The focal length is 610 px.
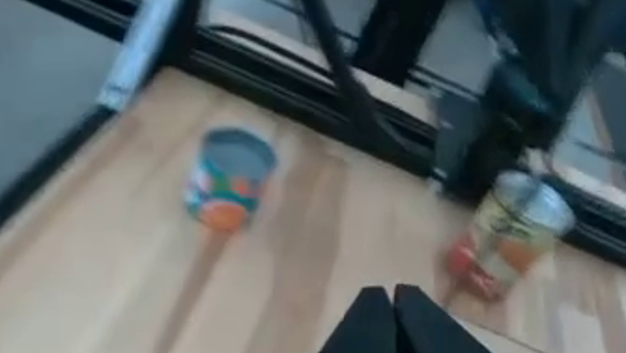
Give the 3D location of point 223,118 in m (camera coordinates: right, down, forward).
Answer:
(-0.089, -0.057, 0.616)

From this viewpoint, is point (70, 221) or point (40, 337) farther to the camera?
point (70, 221)

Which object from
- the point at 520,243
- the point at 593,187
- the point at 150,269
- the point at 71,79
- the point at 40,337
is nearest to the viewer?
the point at 40,337

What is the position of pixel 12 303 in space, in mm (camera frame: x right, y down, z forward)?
(-188, 80, 377)

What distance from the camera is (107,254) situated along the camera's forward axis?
43.5cm

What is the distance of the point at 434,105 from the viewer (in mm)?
786

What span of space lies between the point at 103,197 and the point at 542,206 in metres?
0.350

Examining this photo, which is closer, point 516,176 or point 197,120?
point 516,176

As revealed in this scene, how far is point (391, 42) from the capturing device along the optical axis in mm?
1058

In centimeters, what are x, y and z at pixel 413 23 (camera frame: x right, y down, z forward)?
(17.0, -25.6, 103.7)

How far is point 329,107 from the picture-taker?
674mm

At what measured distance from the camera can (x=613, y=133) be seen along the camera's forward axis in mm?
3469

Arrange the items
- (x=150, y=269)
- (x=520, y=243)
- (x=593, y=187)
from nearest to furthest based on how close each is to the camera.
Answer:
(x=150, y=269)
(x=520, y=243)
(x=593, y=187)

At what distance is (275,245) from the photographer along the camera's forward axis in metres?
0.504

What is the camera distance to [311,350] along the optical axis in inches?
17.06

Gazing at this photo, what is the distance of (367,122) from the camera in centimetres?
65.2

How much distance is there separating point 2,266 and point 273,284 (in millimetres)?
190

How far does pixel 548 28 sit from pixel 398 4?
0.680 meters

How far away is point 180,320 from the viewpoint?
0.412 m

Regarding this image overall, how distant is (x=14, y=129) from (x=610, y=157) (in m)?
2.829

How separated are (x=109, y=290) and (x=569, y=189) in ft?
1.833

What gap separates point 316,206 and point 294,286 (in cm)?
10.6

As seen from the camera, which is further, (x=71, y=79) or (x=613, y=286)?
(x=71, y=79)
